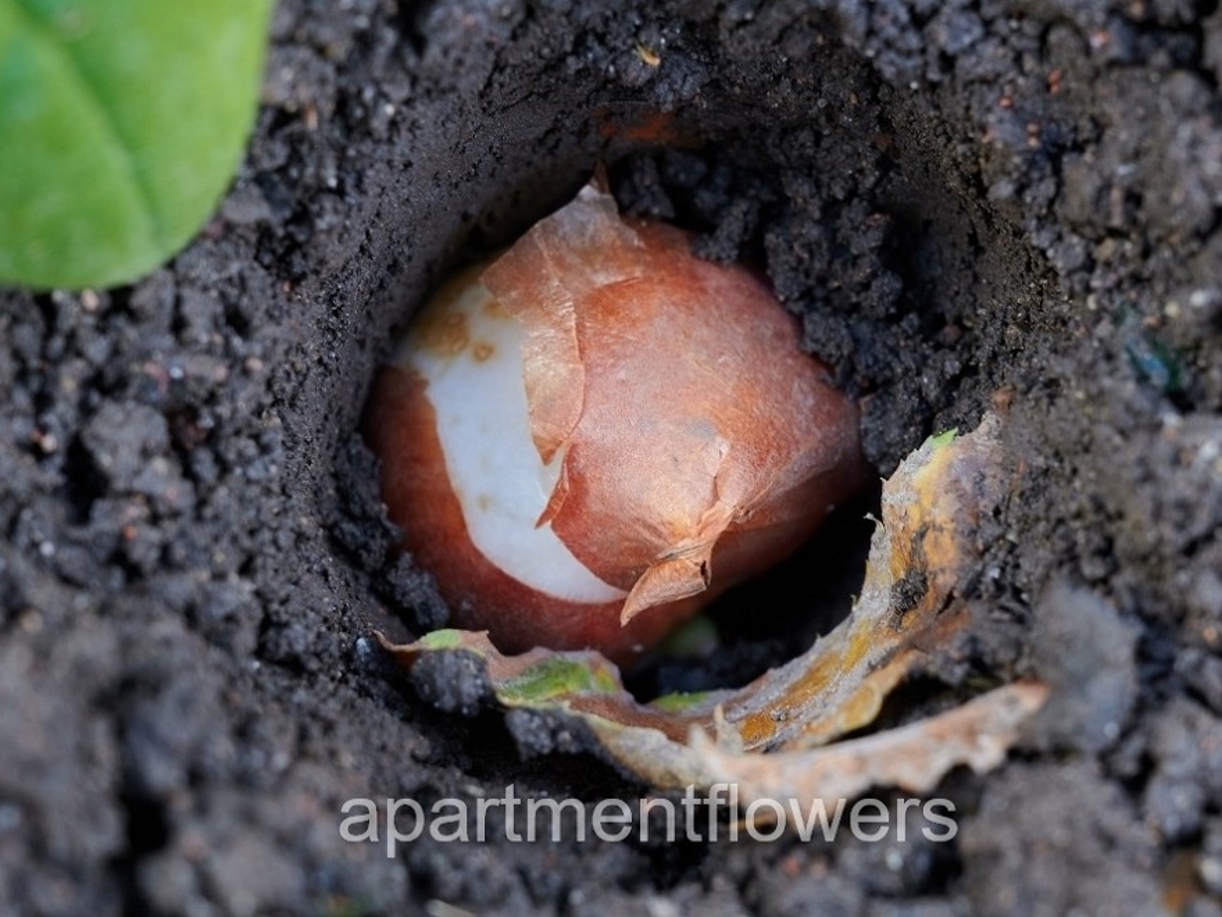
> Compute the depth difference, the withered leaf fragment located at (814, 678) minus the yellowed dry leaf located at (881, 755). Measure in inches. Round it.
1 inch
> Please identify which of the spot at pixel (447, 268) and the spot at pixel (11, 371) is nearest the camera.
(A) the spot at pixel (11, 371)
(B) the spot at pixel (447, 268)
(A)
> how far away is the spot at pixel (218, 67) from the camera in this shot
(A) 3 inches
(B) 6 inches
(B)
